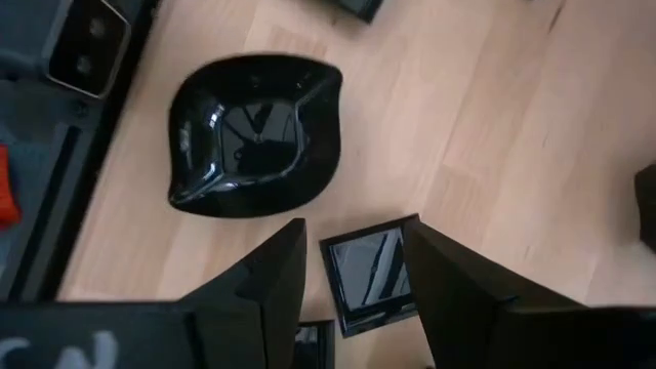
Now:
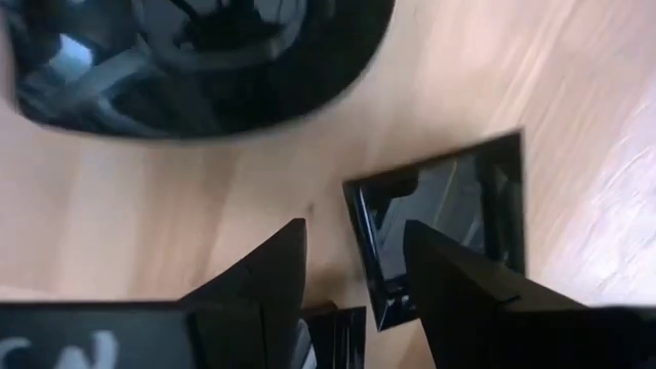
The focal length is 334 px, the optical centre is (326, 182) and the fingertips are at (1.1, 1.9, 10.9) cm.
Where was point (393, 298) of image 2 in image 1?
[353, 314]
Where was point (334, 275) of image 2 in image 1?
[317, 301]
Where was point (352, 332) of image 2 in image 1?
[328, 339]
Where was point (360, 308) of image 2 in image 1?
[331, 320]
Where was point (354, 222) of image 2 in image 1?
[327, 268]
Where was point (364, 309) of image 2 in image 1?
[333, 321]
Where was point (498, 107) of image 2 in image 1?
[411, 199]
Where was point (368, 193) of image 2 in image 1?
[335, 248]
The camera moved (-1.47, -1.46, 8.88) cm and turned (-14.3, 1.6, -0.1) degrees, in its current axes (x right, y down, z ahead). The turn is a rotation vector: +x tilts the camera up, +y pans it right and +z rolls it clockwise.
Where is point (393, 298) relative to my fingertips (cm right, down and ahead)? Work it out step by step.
Match in image 1: (353, 314)
Lens distortion: small
With the camera's turn undone = (353, 314) rotated by (14.3, -1.6, 0.1) degrees = (342, 224)
Shift in y = 224 − 298 = -74 px
Pixels from centre = 224 − 182 = 42 px
Depth = (focal length × move down − pixels from centre × move ahead) ÷ shift = (334 × (-1.46) − 42 × 8.88) ÷ (-74) = (-487.64 − 372.96) ÷ (-74) = -860.6 ÷ (-74) = 11.6 cm
Right of the camera = (x − centre x) × depth ÷ focal length = (393 − 326) × 11.6 ÷ 334 = 2.3 cm
Down from the camera = (y − centre y) × depth ÷ focal length = (298 − 182) × 11.6 ÷ 334 = 4.0 cm
Offset = (right, down, depth) − fingertips = (2.3, 4.0, 11.6) − (1.1, 1.9, 10.9) = (1.2, 2.1, 0.7) cm
Between the fingers? no
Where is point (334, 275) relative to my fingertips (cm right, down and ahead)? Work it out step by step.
Match in image 1: (317, 301)
Lens distortion: small
With the camera's turn undone = (317, 301) rotated by (14.3, -1.6, 0.1) degrees = (308, 213)
Shift in y = 213 − 275 = -62 px
Pixels from centre = 213 − 182 = 31 px
Depth = (focal length × move down − pixels from centre × move ahead) ÷ shift = (334 × (-1.46) − 31 × 8.88) ÷ (-62) = (-487.64 − 275.28) ÷ (-62) = -762.92 ÷ (-62) = 12.3 cm
Right of the camera = (x − centre x) × depth ÷ focal length = (334 − 326) × 12.3 ÷ 334 = 0.3 cm
Down from the camera = (y − centre y) × depth ÷ focal length = (275 − 182) × 12.3 ÷ 334 = 3.4 cm
Offset = (right, down, depth) − fingertips = (0.3, 3.4, 12.3) − (1.1, 1.9, 10.9) = (-0.8, 1.5, 1.4) cm
Between the fingers? no
